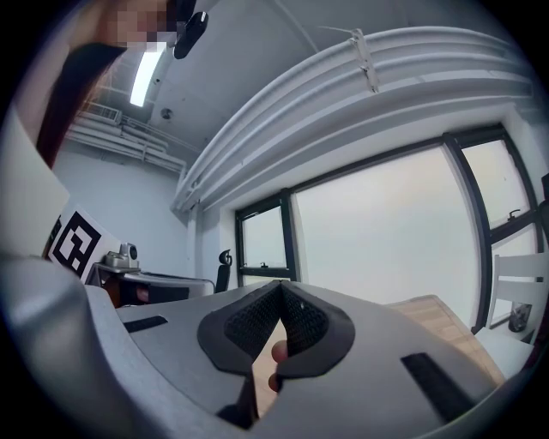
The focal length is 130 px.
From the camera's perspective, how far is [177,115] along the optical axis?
4.673ft

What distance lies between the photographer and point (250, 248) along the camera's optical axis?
1.712 metres

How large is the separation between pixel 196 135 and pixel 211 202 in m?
1.354

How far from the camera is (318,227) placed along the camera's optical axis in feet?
3.954

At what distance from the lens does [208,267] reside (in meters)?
1.753

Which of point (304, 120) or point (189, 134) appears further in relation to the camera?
point (189, 134)

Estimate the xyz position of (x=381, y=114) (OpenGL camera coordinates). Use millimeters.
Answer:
(738, 762, -645)

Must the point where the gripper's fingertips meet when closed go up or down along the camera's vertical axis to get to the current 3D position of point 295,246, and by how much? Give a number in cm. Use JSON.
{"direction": "down", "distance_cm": 22.5}

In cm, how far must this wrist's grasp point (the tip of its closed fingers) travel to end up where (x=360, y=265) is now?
110.6

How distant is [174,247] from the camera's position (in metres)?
1.829

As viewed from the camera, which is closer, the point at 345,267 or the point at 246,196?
the point at 345,267

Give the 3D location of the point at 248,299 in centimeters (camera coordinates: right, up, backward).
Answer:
(-2.0, -5.2, -7.4)

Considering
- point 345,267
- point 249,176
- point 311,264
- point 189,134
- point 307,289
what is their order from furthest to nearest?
point 189,134 > point 249,176 > point 311,264 > point 345,267 > point 307,289

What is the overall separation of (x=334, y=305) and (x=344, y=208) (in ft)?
3.807

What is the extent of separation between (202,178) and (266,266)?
1.387 m

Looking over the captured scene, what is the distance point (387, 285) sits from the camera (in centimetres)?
76.8

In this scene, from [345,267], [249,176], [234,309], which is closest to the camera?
[234,309]

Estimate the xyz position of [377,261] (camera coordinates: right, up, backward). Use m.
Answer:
(0.760, -0.343, -0.854)

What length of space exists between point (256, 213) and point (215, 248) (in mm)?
760

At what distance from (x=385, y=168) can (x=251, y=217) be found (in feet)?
5.277

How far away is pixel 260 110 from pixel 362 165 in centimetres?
91.9

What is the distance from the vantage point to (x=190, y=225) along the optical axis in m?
1.928

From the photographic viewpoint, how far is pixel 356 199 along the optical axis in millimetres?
1026

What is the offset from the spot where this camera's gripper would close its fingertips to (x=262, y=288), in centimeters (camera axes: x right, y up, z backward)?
(-0.7, -0.2, 1.3)

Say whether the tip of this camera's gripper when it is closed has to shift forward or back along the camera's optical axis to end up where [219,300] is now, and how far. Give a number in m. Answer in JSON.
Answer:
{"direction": "back", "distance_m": 0.039}

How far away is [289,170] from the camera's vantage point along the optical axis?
1079mm

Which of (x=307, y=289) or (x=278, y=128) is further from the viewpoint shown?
(x=278, y=128)
